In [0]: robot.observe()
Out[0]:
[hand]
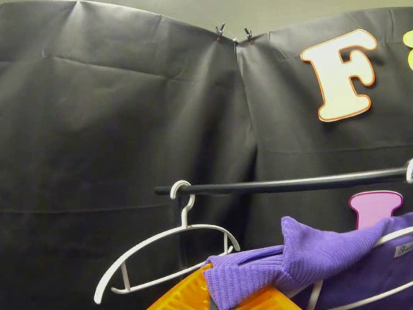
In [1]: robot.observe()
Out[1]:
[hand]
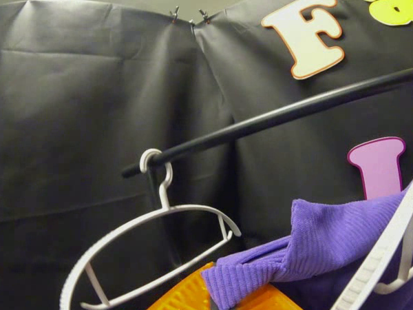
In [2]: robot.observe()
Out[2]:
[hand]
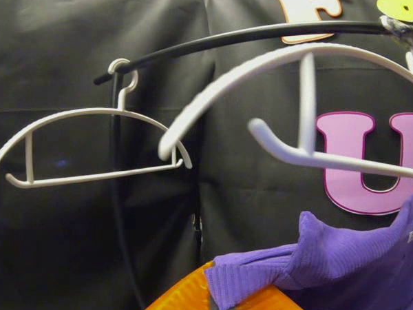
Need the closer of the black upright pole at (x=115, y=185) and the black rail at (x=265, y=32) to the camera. The black rail
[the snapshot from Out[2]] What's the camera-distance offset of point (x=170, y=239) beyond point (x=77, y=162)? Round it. 0.18 meters
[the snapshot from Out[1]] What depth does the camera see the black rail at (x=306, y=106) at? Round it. 0.18 meters
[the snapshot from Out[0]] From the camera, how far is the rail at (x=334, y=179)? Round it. 0.22 meters
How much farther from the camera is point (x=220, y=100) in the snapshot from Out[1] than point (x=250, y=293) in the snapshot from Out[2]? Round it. 0.59 meters
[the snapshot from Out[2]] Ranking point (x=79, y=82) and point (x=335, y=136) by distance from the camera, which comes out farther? Point (x=335, y=136)
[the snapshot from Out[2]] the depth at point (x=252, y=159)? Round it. 0.57 meters
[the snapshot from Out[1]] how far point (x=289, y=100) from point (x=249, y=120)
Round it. 0.41 meters
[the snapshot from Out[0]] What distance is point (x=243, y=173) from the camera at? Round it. 0.65 meters
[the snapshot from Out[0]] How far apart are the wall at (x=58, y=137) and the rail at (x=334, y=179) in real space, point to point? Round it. 0.48 meters
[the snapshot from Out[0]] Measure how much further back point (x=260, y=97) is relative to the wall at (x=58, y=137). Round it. 0.37 meters
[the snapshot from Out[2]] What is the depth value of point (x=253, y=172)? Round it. 0.56 meters
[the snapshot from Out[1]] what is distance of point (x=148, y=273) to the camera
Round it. 0.34 meters
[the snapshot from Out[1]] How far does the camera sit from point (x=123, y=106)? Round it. 0.45 meters
